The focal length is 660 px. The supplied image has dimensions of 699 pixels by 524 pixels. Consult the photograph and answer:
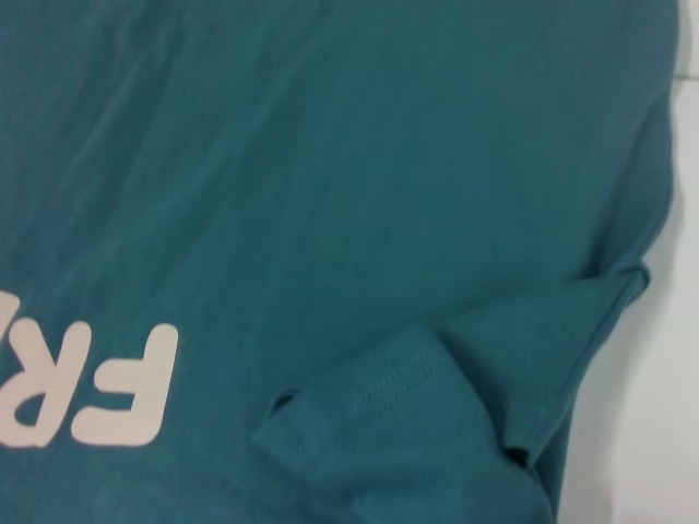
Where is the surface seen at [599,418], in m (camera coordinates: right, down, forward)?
(0.083, 0.052, 0.228)

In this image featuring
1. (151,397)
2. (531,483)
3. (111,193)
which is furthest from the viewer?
(111,193)

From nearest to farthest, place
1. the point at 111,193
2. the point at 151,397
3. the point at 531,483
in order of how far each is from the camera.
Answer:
1. the point at 531,483
2. the point at 151,397
3. the point at 111,193

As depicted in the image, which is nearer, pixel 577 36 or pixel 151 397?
pixel 151 397

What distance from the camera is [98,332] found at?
268mm

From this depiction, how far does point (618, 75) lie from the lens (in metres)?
0.290

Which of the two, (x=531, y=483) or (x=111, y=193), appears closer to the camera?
(x=531, y=483)

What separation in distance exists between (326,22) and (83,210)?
14.8 centimetres

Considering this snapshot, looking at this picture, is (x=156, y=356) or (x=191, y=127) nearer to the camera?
(x=156, y=356)

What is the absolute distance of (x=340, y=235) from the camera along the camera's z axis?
0.274 meters

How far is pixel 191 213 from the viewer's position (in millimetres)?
289

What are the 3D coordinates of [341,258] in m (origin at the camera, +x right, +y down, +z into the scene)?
(-0.006, -0.003, 0.268)

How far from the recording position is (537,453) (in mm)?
218

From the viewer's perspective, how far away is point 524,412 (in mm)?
223

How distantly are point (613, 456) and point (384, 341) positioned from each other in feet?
0.281

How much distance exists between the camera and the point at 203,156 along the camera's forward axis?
30.3 centimetres

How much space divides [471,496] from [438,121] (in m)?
0.159

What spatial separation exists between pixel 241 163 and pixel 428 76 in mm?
95

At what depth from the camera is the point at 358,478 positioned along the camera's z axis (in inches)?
8.80

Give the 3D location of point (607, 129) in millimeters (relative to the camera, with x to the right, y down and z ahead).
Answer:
(105, -57, 278)

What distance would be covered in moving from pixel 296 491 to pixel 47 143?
8.14 inches

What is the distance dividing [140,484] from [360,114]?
179mm

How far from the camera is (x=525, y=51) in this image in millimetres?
305
